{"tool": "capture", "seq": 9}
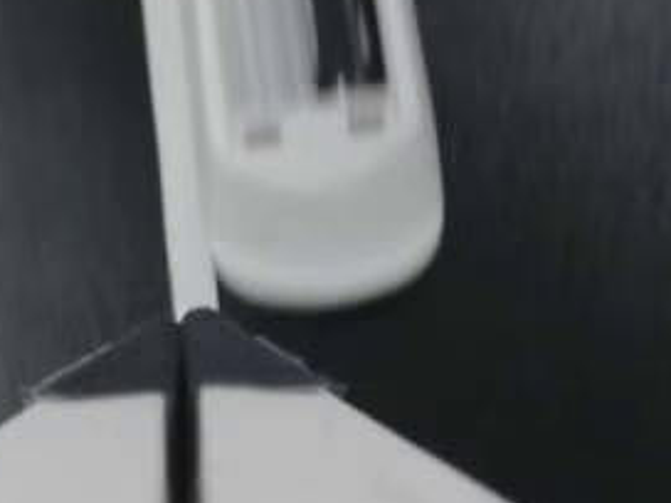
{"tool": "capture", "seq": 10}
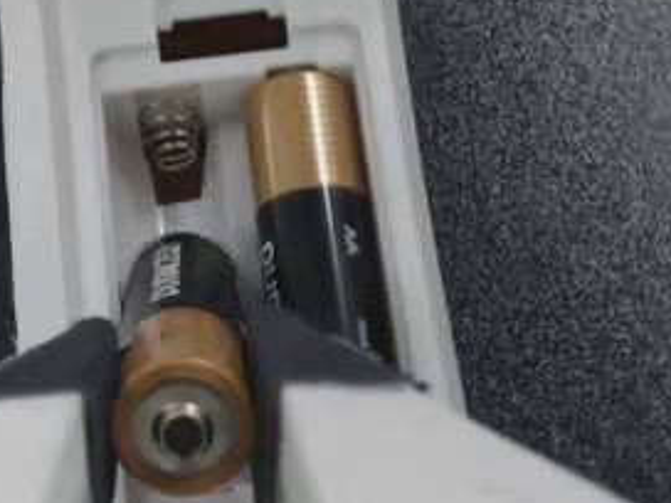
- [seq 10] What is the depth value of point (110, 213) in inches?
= 7.2
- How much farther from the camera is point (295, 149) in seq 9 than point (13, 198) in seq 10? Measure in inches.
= 3.6
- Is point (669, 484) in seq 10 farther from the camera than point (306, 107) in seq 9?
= No.
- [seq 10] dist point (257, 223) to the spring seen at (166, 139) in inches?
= 0.6
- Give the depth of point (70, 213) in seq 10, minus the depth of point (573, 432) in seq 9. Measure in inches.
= -4.8
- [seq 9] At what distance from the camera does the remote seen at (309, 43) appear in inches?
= 12.2
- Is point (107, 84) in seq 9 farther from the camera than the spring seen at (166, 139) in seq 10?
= Yes.
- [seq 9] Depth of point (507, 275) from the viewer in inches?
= 12.5
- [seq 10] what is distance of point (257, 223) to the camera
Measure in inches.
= 7.5
